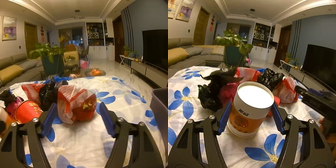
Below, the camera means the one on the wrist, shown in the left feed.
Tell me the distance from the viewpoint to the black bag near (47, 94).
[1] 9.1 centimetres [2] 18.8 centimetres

2

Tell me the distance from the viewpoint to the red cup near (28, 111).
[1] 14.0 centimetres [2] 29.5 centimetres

1

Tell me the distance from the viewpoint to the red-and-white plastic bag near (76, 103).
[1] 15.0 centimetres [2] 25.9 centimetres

1

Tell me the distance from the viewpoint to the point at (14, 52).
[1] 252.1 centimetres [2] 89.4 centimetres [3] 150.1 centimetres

3

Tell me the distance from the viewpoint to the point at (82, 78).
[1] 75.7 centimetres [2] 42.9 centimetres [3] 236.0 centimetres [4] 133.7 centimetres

2

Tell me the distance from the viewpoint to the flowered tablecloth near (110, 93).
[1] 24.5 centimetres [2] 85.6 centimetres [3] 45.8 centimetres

1

